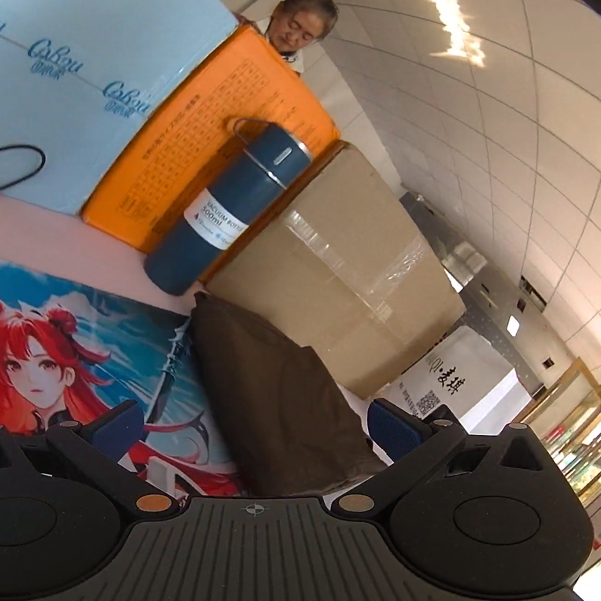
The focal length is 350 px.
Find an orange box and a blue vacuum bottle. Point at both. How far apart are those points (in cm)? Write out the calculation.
Orange box: at (187, 143), depth ≈ 33.8 cm
Blue vacuum bottle: at (274, 159), depth ≈ 32.0 cm
Difference in the image plane ≈ 10.0 cm
Depth difference = 33.8 − 32.0 = 1.8 cm
Distance = √(difference in the image plane² + depth difference²) = √(10.0² + 1.8²) = 10.2 cm
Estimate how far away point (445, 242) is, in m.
5.090
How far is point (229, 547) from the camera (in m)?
0.049
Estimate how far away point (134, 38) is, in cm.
21.5
